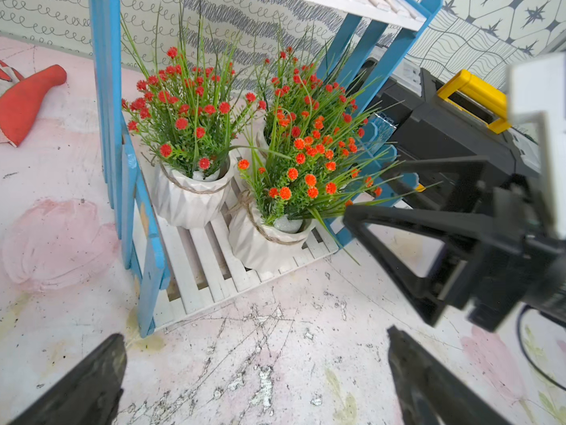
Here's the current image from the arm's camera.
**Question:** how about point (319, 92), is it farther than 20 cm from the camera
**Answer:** Yes

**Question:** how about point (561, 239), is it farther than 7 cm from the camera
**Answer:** Yes

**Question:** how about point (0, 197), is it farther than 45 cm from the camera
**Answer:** No

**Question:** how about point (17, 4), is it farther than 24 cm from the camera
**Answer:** Yes

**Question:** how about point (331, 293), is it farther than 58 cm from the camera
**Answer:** No

